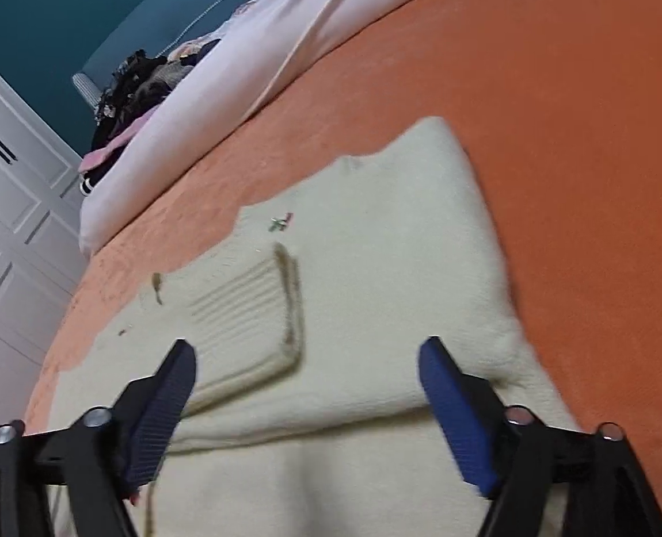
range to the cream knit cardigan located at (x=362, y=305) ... 176mm
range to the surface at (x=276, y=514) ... 131mm
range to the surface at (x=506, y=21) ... 320mm
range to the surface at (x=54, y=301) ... 1179mm
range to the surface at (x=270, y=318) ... 201mm
